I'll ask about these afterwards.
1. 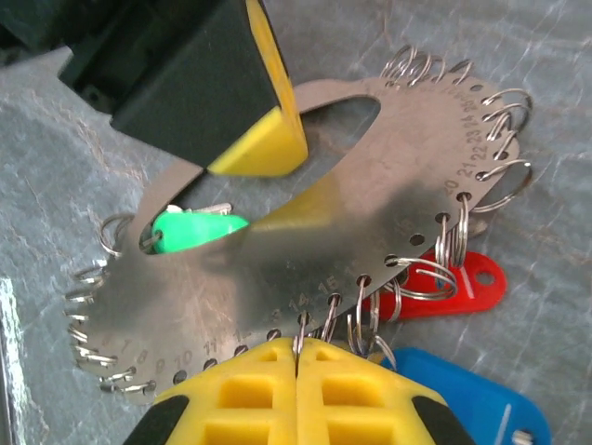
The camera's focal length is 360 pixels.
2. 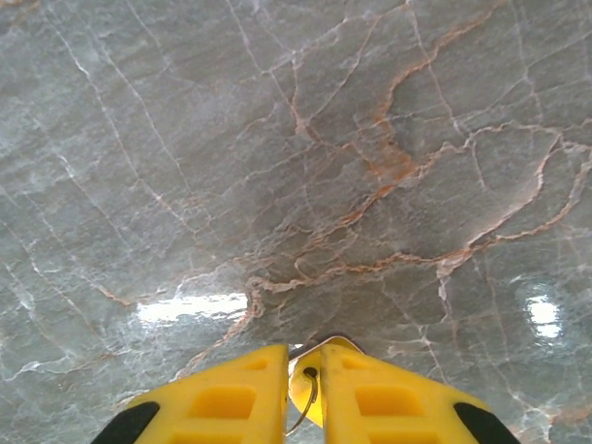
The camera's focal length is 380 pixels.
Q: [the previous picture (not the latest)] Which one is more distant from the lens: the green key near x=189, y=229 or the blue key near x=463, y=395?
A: the green key
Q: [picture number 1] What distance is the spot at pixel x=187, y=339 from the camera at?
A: 114 mm
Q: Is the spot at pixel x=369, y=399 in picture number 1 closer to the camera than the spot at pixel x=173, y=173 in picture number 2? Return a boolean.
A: true
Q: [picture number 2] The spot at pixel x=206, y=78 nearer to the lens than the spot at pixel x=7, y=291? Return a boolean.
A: true
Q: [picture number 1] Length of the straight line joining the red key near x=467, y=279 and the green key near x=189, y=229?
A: 103 mm
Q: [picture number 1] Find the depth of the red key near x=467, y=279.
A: 119 mm
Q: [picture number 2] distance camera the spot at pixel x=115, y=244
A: 103 mm
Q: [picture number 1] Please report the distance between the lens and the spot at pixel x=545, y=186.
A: 132 mm
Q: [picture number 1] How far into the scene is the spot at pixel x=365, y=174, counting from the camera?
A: 125 mm
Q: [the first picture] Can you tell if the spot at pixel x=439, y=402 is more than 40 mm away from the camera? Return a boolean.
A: true
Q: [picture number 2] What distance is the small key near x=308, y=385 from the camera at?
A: 100 mm
